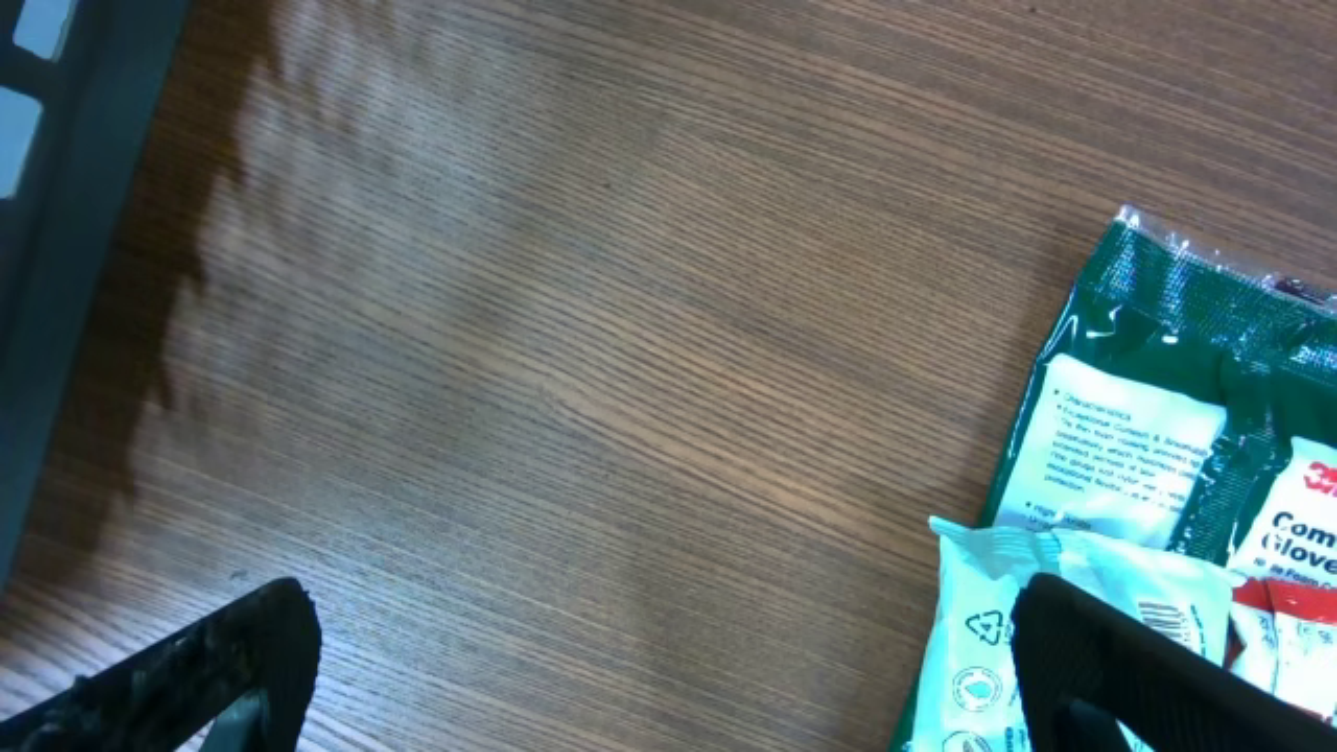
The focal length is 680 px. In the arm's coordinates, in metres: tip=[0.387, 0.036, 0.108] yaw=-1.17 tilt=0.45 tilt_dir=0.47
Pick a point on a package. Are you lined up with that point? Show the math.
Package: pixel (1166, 588)
Where the gripper would land: (681, 483)
Offset right in the image ~ 0.135 m
Offset up in the image ~ -0.023 m
Image right, in the arm's axes = (cos(yaw), sin(yaw)) = (cos(-1.17), sin(-1.17)) = (0.390, -0.921)
Image up, in the arm's axes = (-sin(yaw), cos(yaw)) = (0.921, 0.390)
Move = offset right * image right + offset up * image up = 0.135 * (0.390, -0.921) + (-0.023) * (0.921, 0.390) = (0.031, -0.133) m
New position = tip + move = (0.387, 0.036) + (0.031, -0.133) = (0.418, -0.097) m
Length of the move = sqrt(0.031**2 + (-0.133)**2) = 0.137 m
Lined up (within 0.02 m)? 0.137 >= 0.02, so no
